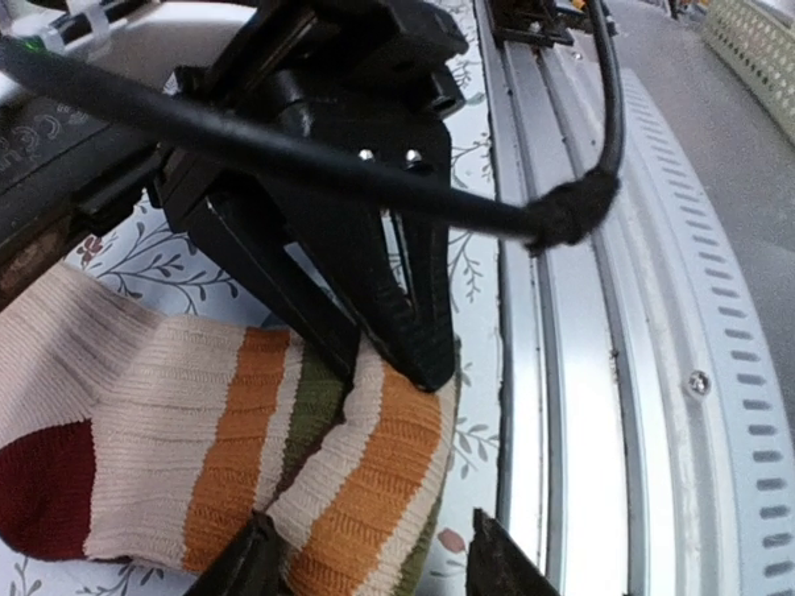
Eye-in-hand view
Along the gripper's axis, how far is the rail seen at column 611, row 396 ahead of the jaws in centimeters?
5.1 cm

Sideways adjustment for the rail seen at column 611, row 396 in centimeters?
right by 8.4 cm

